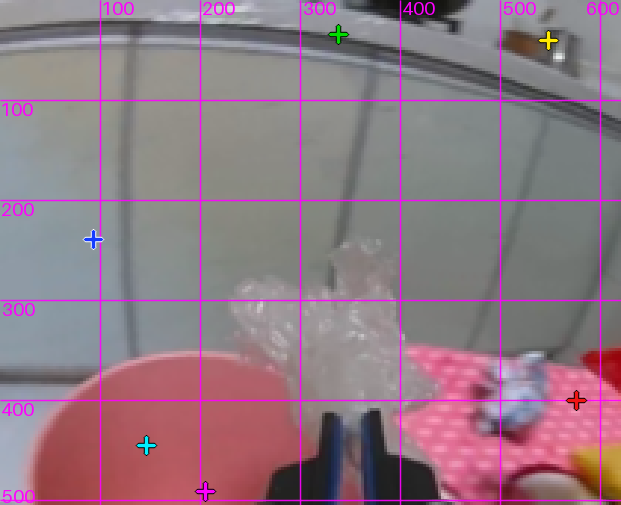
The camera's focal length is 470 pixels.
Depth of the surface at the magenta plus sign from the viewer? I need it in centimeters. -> Maybe 38.8 cm.
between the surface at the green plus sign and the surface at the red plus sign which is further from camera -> The surface at the green plus sign is more distant.
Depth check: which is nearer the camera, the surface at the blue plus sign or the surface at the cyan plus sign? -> I'd say the surface at the cyan plus sign.
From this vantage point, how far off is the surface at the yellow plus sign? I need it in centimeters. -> 102.8 cm, roughly.
